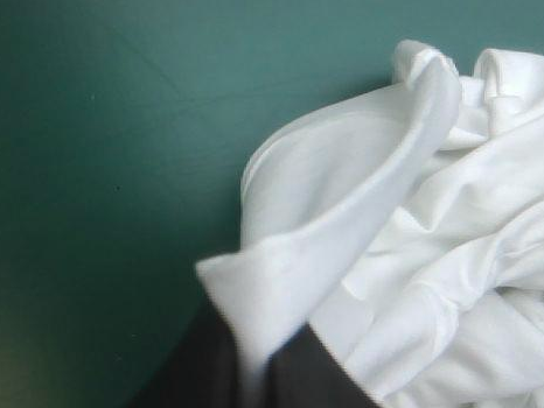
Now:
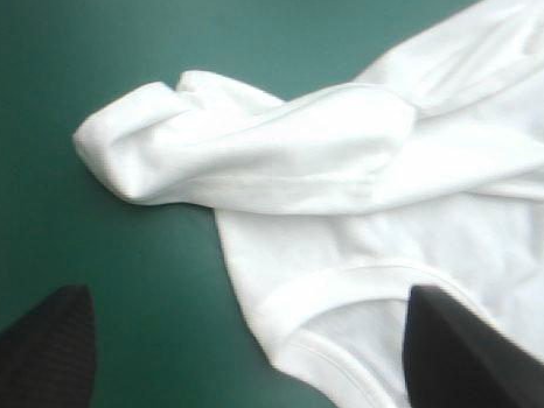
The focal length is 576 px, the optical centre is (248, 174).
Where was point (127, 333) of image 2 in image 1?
[80, 178]
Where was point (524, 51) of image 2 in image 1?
out of view
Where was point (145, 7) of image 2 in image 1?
out of view
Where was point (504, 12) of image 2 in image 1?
out of view
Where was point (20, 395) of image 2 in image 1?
on the gripper
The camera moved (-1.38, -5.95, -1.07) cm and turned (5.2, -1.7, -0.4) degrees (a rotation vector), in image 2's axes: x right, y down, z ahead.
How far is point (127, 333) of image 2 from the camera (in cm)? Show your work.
Match in image 1: (80, 178)
Lens distortion: small
Without the rotation = (80, 178) rotated by (-5.2, 1.7, 0.4) degrees = (97, 229)
Disparity in y = 229 − 333 = -104 px
Pixels from centre = 229 − 174 = 55 px
Depth = (focal length × move down − pixels from centre × move ahead) / disparity = (576 × (-5.95) − 55 × (-1.07)) / (-104) = (-3427.2 − (-58.85)) / (-104) = -3368.35 / (-104) = 32.4 cm
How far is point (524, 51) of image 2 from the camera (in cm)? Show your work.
Match in image 1: out of view, so can't triangulate
Depth by eye ≈ 36.8 cm
